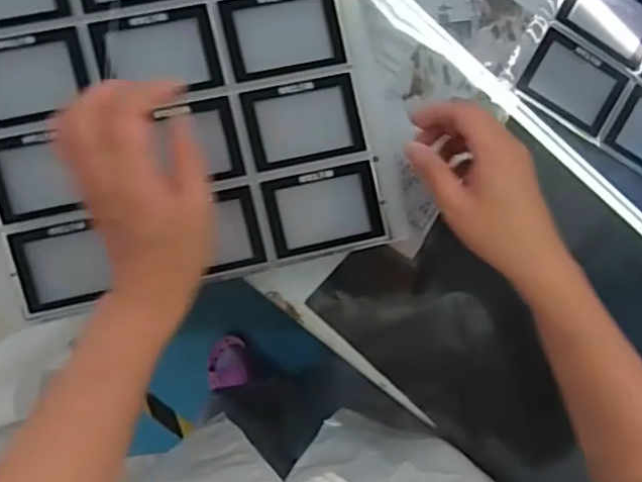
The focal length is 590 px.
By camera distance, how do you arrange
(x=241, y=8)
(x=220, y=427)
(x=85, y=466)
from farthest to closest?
1. (x=220, y=427)
2. (x=241, y=8)
3. (x=85, y=466)

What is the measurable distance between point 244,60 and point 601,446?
37.6cm

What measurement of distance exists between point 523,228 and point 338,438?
260 mm

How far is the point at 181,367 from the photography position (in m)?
1.294

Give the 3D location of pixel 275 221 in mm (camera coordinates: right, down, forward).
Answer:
(-32, -15, 468)

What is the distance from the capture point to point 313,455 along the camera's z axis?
498 millimetres

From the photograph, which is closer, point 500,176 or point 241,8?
point 500,176

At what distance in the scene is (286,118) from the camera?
1.512 feet

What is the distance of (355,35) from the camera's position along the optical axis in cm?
45.7

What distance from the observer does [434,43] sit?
0.494 m

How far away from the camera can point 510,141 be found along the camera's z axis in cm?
38.2

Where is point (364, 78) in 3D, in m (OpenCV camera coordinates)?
(0.037, -0.129, 0.465)

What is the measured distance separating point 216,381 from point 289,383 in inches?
6.28

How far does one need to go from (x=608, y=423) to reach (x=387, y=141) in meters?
0.265

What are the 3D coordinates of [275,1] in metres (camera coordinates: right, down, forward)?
(-0.032, -0.180, 0.452)

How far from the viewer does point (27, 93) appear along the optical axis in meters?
0.466

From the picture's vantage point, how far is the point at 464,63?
0.492 metres

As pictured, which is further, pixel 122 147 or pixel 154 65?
pixel 154 65

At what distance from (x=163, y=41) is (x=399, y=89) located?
185mm

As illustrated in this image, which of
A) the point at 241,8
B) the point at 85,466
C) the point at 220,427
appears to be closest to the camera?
the point at 85,466

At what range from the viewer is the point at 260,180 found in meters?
0.463

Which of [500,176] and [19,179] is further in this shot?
[19,179]

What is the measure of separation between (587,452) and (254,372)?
3.231ft
